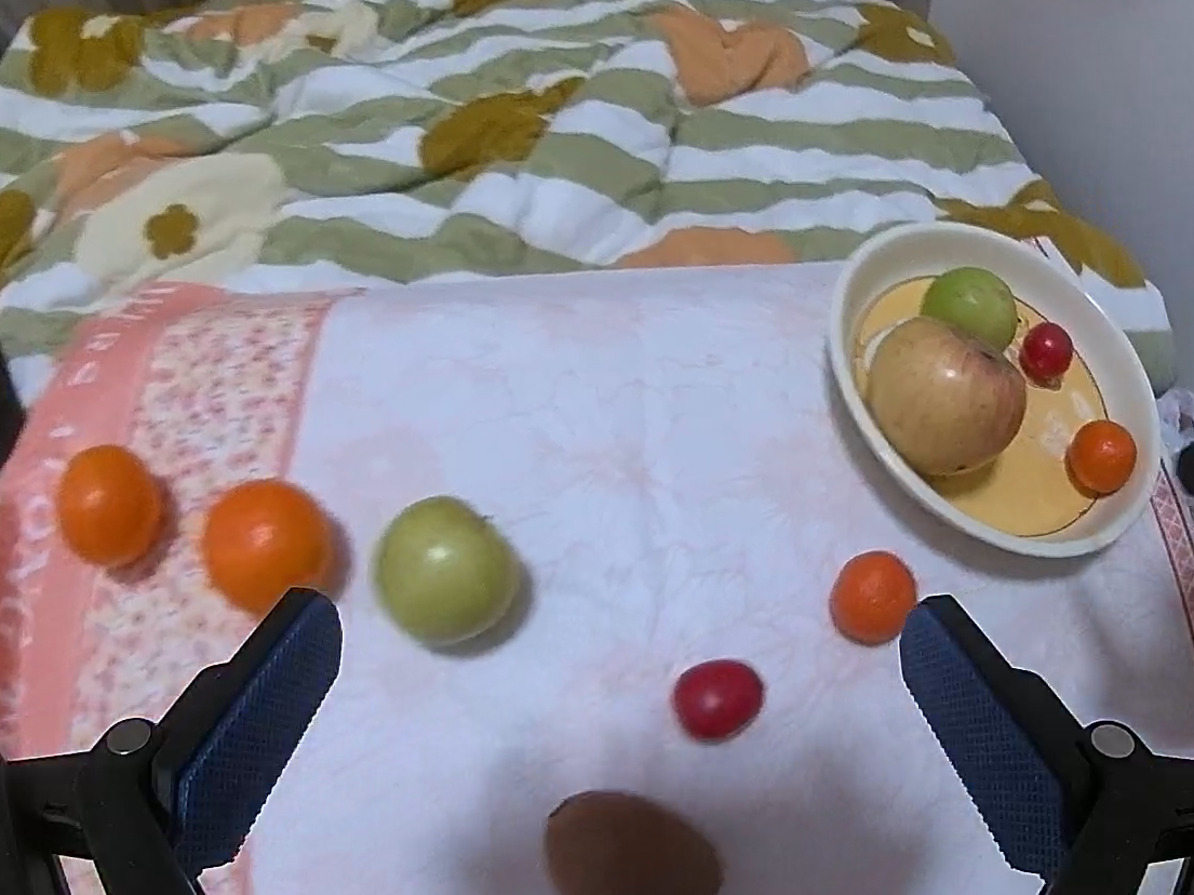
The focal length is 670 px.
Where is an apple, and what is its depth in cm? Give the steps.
Pixel: (445, 572)
Endpoints: (391, 521), (495, 625)
Size in pixels = √((495 - 391)² + (625 - 521)²) = 147 px
Real size ≈ 5.2 cm
Distance = focal length · real size / size in pixels = 670 · 5.2 / 147 = 23.7 cm
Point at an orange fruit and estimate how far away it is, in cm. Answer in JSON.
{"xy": [109, 503], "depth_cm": 22.6}
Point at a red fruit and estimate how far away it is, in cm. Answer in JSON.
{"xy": [715, 698], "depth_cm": 21.8}
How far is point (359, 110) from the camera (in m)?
0.709
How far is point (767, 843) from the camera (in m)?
0.206
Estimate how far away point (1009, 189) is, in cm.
66.3
